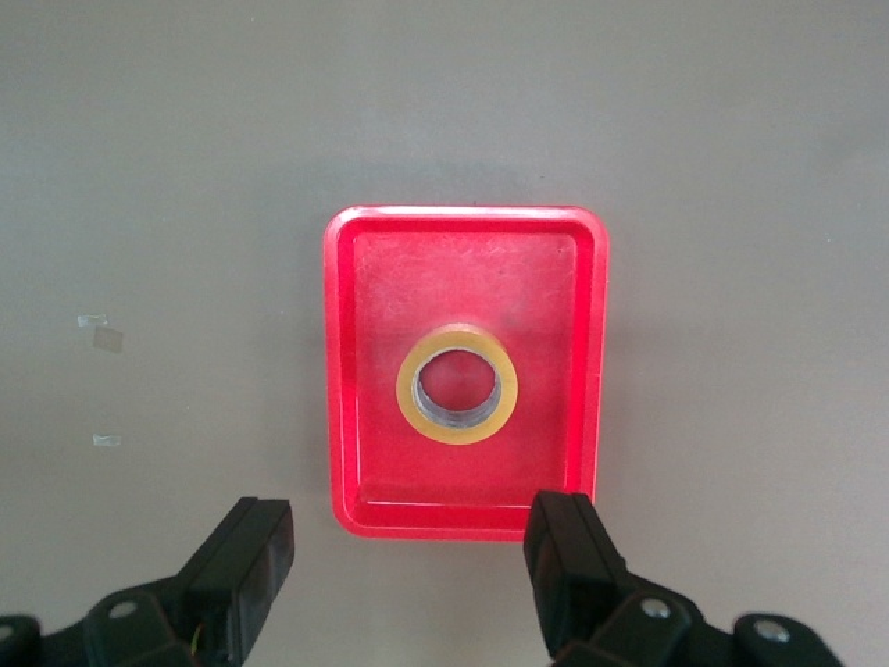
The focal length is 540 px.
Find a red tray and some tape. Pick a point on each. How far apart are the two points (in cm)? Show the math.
Red tray: pixel (486, 292), depth ~ 53.4 cm
Tape: pixel (452, 427), depth ~ 51.4 cm
Gap across the image ~ 13.5 cm
Depth gap = 53.4 - 51.4 = 2.0 cm
Straight-line distance = sqrt(gap across the image**2 + depth gap**2) = sqrt(13.5**2 + 2.0**2) = 13.6 cm
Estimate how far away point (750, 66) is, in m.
0.489
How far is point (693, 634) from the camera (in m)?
0.104
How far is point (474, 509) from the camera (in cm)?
57.0
